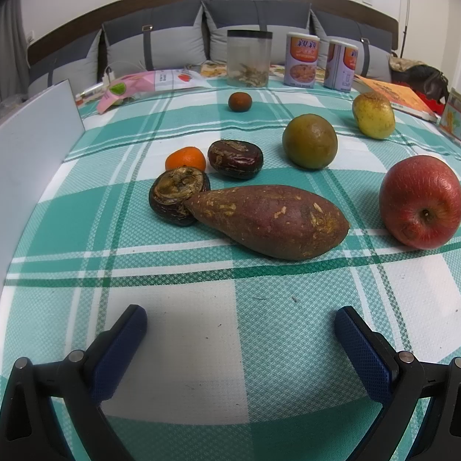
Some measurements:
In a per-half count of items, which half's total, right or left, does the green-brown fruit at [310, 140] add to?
Right
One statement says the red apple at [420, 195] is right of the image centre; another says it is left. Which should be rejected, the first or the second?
The second
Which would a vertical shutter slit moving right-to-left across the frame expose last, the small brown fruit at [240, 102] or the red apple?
The small brown fruit
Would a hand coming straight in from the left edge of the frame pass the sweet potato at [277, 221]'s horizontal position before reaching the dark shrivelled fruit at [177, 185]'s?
No
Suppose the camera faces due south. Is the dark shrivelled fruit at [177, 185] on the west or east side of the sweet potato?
East
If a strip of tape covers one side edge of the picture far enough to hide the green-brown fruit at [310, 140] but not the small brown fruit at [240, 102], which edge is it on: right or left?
Right
